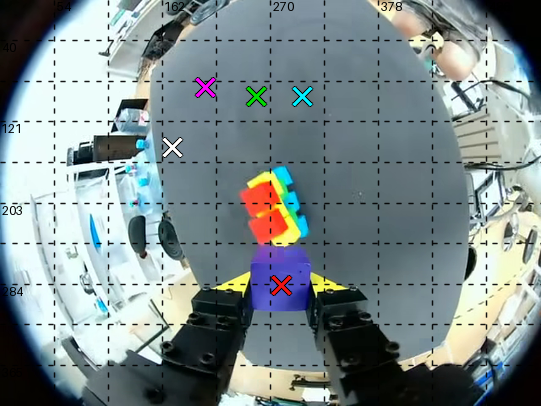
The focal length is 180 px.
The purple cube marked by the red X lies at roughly 96 mm from the camera.
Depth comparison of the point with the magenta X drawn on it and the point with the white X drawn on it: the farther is the point with the white X drawn on it.
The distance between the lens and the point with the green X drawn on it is 288 mm.
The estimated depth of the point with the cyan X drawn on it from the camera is 261 mm.
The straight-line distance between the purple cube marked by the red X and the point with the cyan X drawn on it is 288 mm.
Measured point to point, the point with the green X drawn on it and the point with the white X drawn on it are 261 mm apart.
